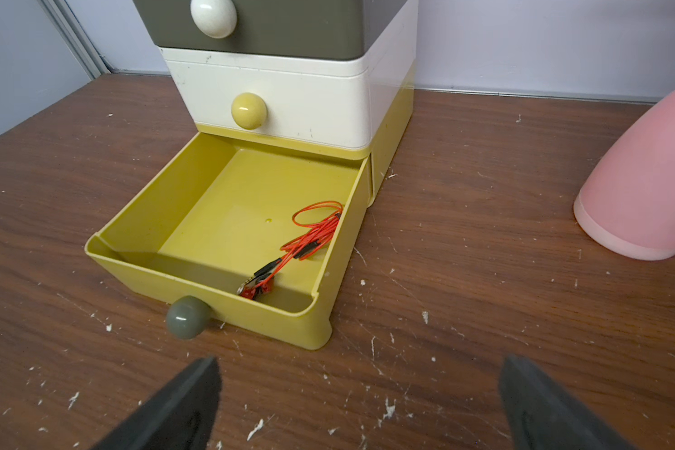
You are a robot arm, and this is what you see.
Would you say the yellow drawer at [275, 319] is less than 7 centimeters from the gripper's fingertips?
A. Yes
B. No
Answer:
B
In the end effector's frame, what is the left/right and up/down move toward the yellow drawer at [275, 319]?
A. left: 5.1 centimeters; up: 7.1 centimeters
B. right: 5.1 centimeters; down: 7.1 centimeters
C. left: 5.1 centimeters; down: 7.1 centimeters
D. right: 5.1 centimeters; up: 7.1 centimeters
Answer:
C
